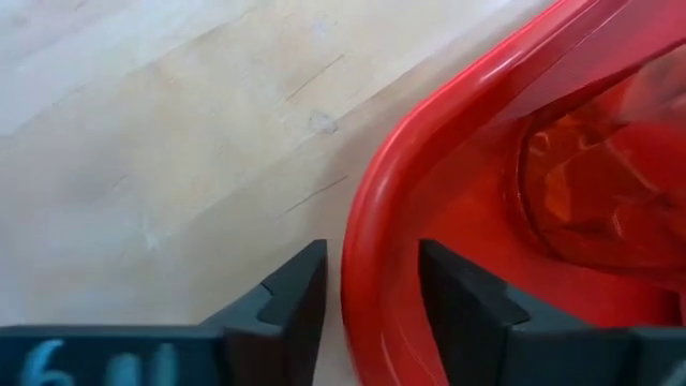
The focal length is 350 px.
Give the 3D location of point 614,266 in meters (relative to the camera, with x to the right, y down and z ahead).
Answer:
(0.078, 0.020, 0.100)

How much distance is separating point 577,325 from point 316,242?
0.065 metres

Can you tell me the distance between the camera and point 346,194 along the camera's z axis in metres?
0.120

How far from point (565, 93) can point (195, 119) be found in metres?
0.127

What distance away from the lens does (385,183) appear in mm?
99

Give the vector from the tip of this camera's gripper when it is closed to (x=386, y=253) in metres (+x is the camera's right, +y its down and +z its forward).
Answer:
(0.003, -0.001, 0.001)

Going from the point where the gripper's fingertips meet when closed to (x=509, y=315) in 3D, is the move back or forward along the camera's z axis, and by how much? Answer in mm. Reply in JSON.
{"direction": "back", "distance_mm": 48}

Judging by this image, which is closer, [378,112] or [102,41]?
[102,41]

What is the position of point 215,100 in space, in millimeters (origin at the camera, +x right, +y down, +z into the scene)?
(-40, -30, 107)

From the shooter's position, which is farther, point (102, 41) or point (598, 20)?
point (598, 20)

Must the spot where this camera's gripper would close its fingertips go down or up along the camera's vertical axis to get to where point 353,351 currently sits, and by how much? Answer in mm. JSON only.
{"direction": "down", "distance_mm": 25}

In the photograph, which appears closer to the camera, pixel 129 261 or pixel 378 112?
pixel 129 261

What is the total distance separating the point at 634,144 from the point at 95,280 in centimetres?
14.6

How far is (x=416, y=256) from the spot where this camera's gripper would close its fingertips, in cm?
1.6

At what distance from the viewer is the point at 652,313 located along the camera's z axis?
127 mm

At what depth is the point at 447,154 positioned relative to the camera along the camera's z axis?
117mm

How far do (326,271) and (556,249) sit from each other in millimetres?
75

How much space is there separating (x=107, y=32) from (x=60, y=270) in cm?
6.8

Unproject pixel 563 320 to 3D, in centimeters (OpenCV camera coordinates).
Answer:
(3.8, 2.2, 6.0)

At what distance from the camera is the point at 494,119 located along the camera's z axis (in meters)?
0.120

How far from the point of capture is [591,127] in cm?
9.9

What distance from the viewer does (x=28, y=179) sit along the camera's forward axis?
0.296 ft

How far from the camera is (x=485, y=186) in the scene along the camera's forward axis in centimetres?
12.0

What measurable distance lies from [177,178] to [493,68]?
103mm

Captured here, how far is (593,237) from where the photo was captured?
0.328 ft
